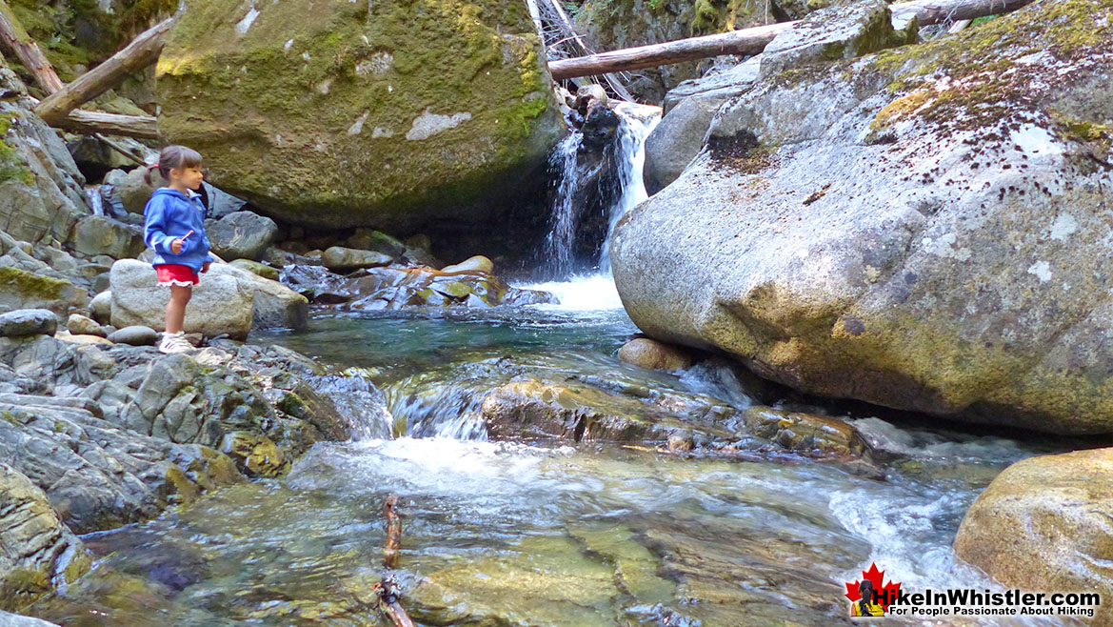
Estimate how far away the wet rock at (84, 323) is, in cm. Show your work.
Edges: (66, 325), (104, 328)
Physical size ≈ 29.6 cm
Apparent size = sqrt((104 - 66)^2 + (328 - 325)^2) = 38 px
Focal length ≈ 720 px
Depth = focal length * physical size / apparent size = 720 * 29.6 / 38 = 560.8 cm
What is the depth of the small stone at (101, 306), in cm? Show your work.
Edges: (106, 289), (104, 323)
Physical size ≈ 30.2 cm
Apparent size = sqrt((106 - 104)^2 + (323 - 289)^2) = 34 px
Depth = focal length * physical size / apparent size = 720 * 30.2 / 34 = 639.5 cm
